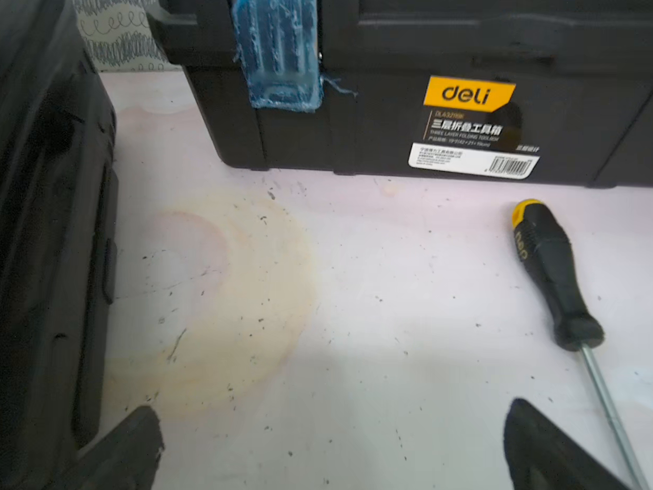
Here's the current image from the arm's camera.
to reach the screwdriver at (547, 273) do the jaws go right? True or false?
true
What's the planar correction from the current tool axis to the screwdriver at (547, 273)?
The gripper should go 4.8 inches to the right and 1.0 inches down.
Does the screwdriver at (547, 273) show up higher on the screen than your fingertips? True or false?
True.
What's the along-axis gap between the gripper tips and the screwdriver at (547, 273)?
Close to 4.1 inches.
